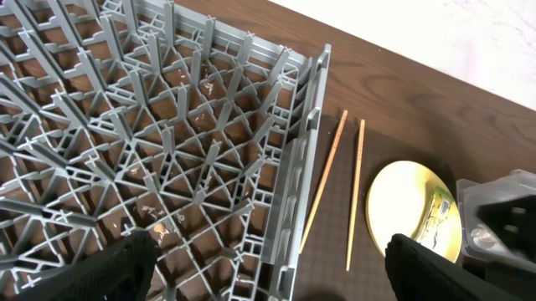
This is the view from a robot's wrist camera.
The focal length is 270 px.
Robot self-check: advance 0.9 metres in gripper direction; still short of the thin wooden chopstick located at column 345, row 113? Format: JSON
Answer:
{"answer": false}
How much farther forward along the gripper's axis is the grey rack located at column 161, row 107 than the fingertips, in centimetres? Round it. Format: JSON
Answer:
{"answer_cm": 29}
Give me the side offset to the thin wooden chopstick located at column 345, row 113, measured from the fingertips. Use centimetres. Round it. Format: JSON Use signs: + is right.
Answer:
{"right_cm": 13}
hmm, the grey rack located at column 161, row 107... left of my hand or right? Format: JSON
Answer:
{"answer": "left"}
